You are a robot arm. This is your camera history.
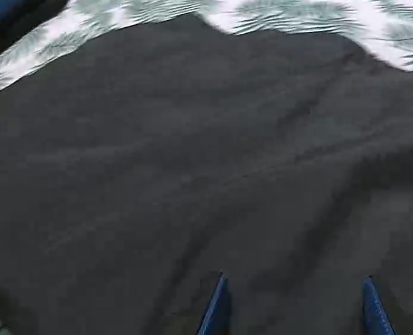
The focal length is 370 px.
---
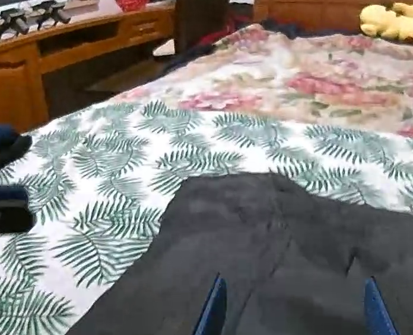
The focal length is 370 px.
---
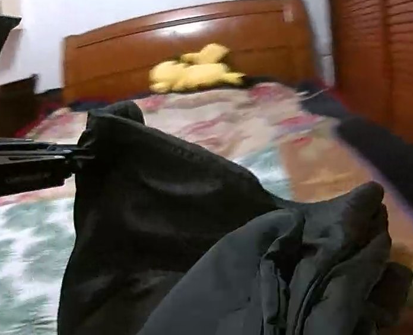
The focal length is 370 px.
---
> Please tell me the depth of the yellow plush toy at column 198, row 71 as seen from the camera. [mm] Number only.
1824
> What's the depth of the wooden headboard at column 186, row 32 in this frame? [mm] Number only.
1956
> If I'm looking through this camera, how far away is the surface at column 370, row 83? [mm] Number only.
1109
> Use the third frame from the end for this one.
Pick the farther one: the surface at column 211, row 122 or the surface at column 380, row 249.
surface at column 211, row 122
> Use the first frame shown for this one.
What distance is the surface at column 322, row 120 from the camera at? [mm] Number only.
210
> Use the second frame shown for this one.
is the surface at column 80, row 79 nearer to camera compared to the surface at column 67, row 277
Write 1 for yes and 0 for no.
0
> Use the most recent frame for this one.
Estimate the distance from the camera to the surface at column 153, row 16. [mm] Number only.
1999
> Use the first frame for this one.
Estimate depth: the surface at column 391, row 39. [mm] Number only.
358
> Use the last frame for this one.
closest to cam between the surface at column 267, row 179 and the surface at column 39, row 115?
surface at column 267, row 179
